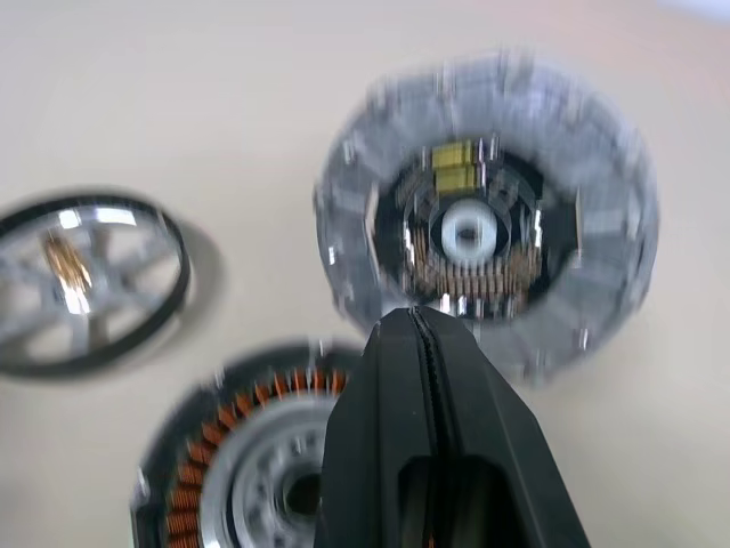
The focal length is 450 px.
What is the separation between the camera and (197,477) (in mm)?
123

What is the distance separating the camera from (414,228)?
134 mm

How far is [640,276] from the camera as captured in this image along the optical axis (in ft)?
0.367

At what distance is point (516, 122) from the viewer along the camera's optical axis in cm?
11.2

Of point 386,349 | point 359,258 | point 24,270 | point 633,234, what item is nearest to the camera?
point 386,349

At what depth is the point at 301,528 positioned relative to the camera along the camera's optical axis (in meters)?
0.118

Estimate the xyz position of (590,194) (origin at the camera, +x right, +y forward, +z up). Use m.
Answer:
(0.057, 0.112, 0.020)

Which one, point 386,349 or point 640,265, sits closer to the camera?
point 386,349

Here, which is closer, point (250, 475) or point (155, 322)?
point (250, 475)

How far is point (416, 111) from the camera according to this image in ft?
0.391

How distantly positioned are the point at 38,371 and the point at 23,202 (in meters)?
0.106

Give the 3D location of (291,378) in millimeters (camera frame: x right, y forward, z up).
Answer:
(-22, 145, -34)

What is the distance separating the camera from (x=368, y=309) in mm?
144

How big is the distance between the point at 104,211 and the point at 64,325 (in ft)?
0.182

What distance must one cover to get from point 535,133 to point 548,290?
4.2 centimetres

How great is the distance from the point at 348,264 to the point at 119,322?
0.097m

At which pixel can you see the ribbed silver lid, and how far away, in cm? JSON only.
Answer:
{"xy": [616, 206], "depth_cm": 11.0}

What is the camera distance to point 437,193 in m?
0.128
